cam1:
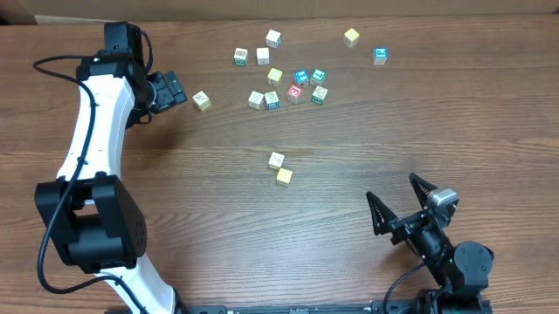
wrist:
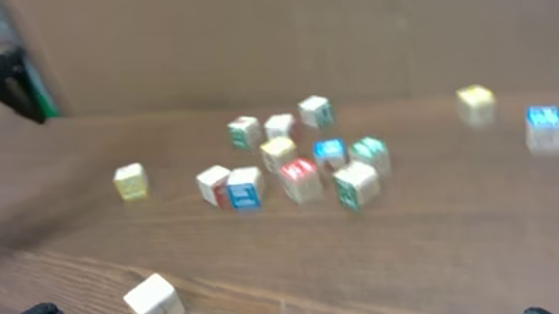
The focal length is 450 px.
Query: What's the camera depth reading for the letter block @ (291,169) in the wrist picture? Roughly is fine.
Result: About 45 cm.
